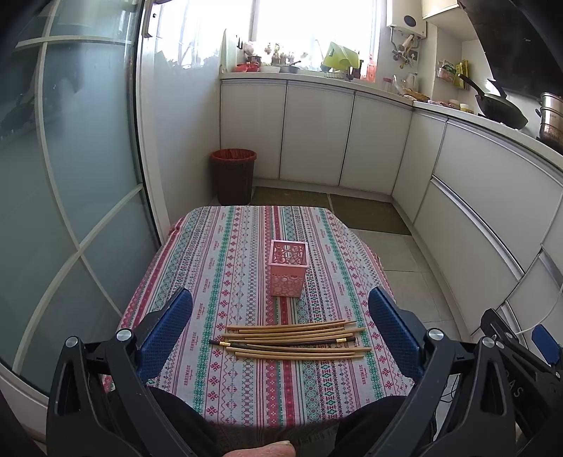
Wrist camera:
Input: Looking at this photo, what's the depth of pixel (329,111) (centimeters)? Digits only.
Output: 113.5
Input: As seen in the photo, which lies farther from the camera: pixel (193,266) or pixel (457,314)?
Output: pixel (457,314)
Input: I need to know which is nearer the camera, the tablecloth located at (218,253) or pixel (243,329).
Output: pixel (243,329)
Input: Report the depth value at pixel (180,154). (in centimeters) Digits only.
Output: 81.2
